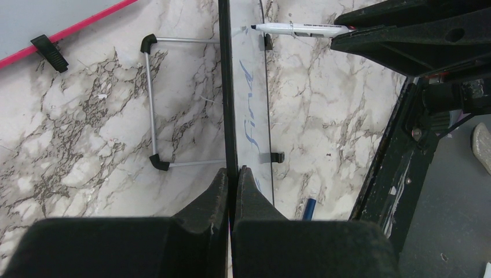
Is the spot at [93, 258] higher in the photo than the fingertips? No
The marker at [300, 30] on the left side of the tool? No
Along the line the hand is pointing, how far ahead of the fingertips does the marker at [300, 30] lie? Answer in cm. 11.4 cm
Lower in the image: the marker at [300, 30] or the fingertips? The fingertips
